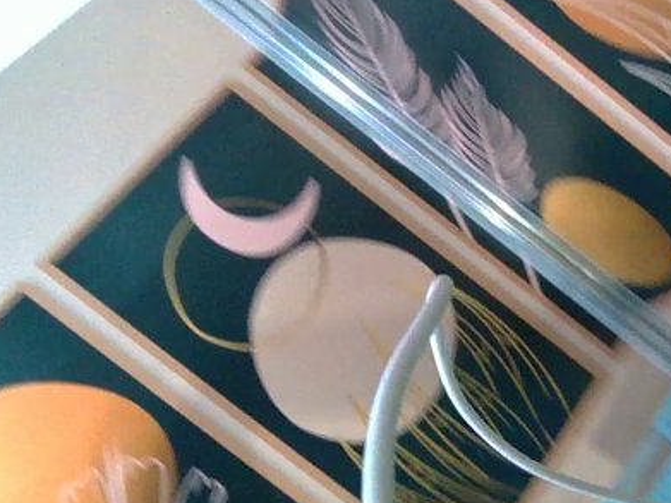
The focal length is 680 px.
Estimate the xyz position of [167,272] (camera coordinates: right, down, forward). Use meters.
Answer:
(-0.195, 0.025, 0.818)

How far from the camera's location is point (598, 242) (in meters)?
0.82

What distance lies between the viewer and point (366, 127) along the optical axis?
2.967 ft

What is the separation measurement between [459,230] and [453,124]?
0.14m

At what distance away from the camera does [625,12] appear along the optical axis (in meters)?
0.56

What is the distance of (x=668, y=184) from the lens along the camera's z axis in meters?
0.67

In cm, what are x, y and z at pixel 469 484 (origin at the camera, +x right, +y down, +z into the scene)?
(16.1, 28.2, 79.0)

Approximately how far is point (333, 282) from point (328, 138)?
7.60 inches

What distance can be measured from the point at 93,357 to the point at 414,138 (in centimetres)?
47.1

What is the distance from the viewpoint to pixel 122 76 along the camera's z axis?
882mm

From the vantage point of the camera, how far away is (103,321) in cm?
78.9

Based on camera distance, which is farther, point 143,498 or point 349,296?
point 349,296

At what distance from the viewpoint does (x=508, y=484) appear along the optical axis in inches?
31.33

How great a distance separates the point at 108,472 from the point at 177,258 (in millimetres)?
251

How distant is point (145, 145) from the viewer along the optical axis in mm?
860

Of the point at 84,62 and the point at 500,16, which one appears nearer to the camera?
the point at 500,16

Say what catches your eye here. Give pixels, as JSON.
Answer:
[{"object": "white cable", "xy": [378, 443]}]

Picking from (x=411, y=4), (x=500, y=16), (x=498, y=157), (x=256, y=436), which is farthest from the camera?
(x=498, y=157)
